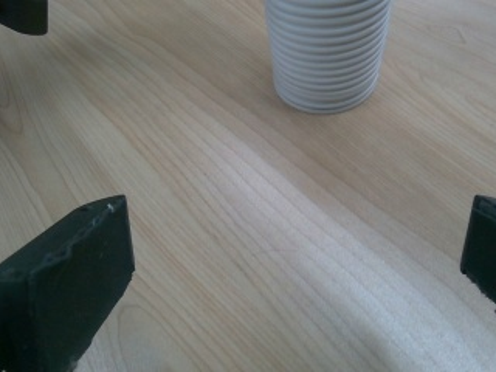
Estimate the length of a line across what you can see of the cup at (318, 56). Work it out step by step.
Physical size ≈ 6.7 cm
Opposite edges: (272, 56), (382, 56)
Size in the image = 382 - 272 = 110 px
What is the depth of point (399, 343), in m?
0.148
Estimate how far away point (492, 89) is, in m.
0.217
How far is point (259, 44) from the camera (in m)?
0.272
